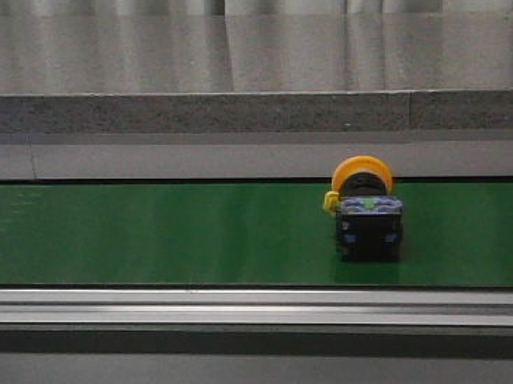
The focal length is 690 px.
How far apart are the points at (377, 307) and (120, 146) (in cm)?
41.6
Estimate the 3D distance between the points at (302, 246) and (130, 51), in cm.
99.6
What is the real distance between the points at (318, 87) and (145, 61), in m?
0.73
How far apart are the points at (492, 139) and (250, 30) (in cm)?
69.8
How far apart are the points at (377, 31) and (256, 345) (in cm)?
92.0
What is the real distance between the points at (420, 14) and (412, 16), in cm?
1.6
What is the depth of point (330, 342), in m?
0.43
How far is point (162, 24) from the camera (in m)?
1.29
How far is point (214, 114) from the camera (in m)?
0.66
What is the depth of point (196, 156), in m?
0.69
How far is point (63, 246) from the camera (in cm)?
40.1
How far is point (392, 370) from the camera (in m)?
0.40
